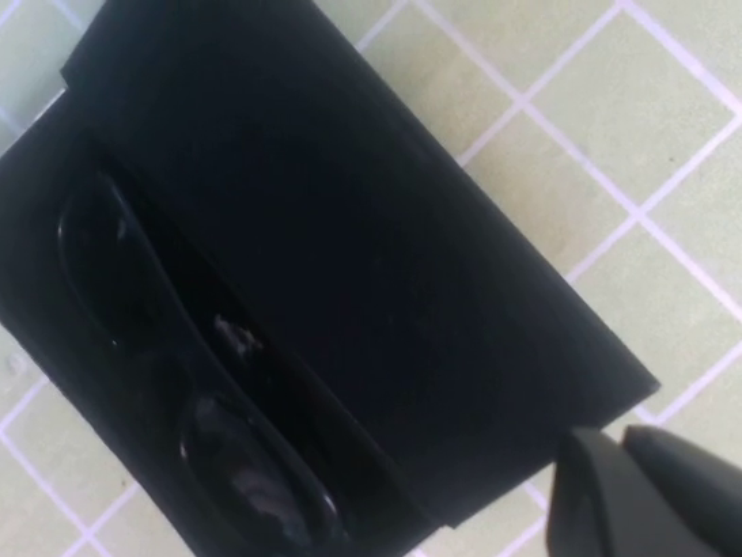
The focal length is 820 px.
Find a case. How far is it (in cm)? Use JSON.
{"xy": [415, 272], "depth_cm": 22.0}
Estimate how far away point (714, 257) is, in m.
0.25
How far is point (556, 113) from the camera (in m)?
0.26
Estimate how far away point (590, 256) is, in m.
0.26
